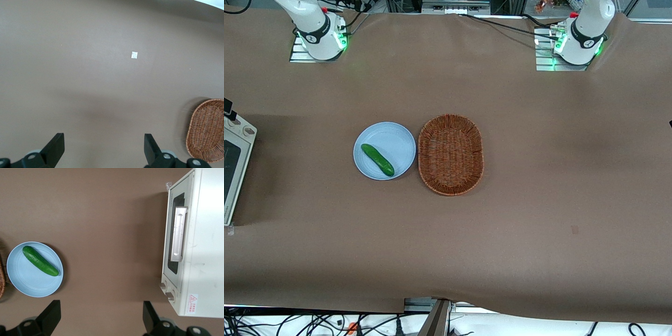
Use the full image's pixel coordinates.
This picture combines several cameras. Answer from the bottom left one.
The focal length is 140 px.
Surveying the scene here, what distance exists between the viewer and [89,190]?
0.505 metres

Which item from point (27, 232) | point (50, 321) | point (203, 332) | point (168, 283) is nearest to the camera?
point (203, 332)

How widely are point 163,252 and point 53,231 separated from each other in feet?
1.406

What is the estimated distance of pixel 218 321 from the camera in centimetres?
56.3

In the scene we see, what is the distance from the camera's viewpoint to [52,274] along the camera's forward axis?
0.516 meters

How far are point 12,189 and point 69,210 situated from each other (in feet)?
0.735

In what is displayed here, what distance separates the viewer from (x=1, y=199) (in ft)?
1.719

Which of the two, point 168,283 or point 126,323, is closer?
point 168,283

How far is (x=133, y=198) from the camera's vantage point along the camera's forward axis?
0.505 metres

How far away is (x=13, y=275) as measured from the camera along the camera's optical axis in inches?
21.49

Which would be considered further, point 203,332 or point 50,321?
point 50,321

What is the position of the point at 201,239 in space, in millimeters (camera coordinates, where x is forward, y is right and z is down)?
(315, 204, -28)

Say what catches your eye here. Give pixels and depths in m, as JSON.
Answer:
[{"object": "oven door", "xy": [175, 240], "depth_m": 0.337}]

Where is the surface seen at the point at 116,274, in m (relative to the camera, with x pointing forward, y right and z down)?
(0.551, 0.016, 0.090)

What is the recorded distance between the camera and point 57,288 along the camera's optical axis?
0.530 m

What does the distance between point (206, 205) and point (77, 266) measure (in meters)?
0.451

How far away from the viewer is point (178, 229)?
1.084 feet

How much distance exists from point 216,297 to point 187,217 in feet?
0.689
